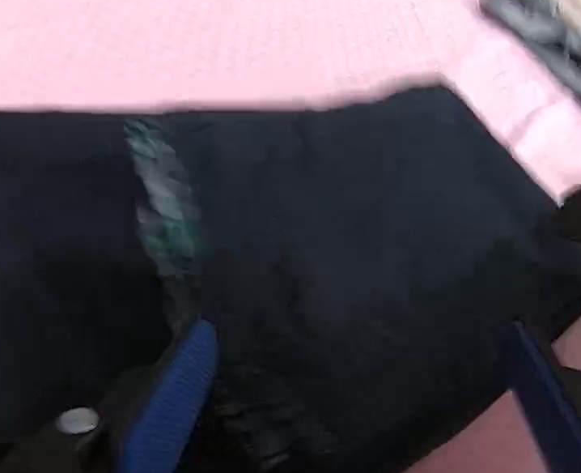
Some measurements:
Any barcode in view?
No.

Do you have the pink bed cover in sight?
Yes.

Can you see the dark pants?
Yes.

farther from camera: the surface at (26, 471) or the surface at (557, 137)?
The surface at (557, 137).

Could you tell me how far apart the surface at (362, 91) and the surface at (291, 42) really are?
~0.056m.

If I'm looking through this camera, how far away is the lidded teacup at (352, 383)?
No lidded teacup in this image.

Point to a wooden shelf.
No wooden shelf in view.

